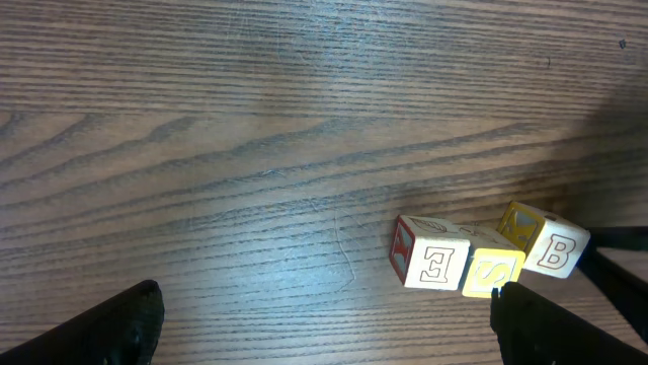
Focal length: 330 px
The offset in depth of pixel (271, 317) relative to pixel (134, 343) is 12.4 cm.
Measured from the camera, pixel (613, 27) is 17.3 cm away.
In camera coordinates, pixel (420, 225) has a depth of 18.1 cm.
In camera coordinates, pixel (27, 246) has a depth of 17.7 cm.
As the crow flies, pixel (134, 343) to pixel (27, 246) is 14.8 cm.
A string stretched from pixel (29, 17) to pixel (33, 239) would measure 11.2 cm.
Of pixel (29, 17) and pixel (33, 239), the shallower in depth is pixel (29, 17).
